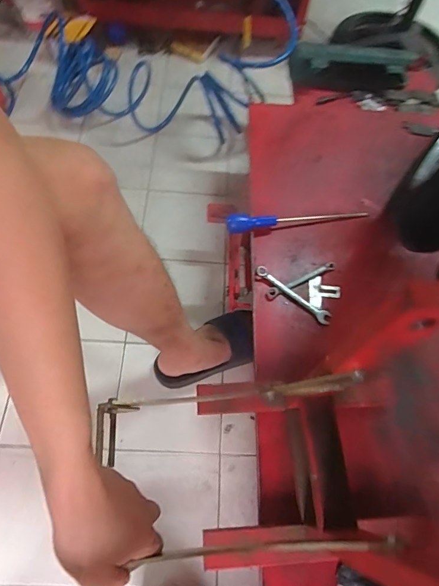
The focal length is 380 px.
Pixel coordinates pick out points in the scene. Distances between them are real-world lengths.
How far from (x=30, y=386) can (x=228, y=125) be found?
0.900 meters

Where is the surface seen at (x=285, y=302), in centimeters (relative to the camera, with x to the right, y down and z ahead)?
(11.1, 1.5, 64.3)

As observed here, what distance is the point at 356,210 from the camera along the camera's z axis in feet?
2.348

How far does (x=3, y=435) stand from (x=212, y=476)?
0.379m

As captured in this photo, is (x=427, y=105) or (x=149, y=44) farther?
(x=149, y=44)

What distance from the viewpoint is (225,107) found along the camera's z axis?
93.3 cm

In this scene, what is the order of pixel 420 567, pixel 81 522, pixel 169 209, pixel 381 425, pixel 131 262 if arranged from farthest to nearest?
1. pixel 169 209
2. pixel 381 425
3. pixel 420 567
4. pixel 131 262
5. pixel 81 522

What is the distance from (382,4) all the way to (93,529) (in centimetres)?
164.3

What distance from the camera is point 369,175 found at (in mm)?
766

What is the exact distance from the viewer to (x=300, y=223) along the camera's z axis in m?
0.700

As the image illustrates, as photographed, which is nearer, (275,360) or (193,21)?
(275,360)

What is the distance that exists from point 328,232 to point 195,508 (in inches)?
21.35

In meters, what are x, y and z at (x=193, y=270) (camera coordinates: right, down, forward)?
(-0.059, -0.052, 0.861)

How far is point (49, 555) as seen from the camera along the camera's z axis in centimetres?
63.1

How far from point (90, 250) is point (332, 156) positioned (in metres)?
0.627

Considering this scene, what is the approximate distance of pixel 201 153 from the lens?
99.2 centimetres

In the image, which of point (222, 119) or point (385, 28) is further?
point (385, 28)

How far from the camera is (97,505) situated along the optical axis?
0.273 metres

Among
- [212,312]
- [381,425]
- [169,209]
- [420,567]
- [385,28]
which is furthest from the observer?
[385,28]

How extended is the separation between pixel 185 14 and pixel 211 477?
4.030 feet

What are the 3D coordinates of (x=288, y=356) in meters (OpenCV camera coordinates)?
(0.110, 0.101, 0.616)

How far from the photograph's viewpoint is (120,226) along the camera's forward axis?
0.368 m

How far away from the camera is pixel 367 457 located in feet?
1.822
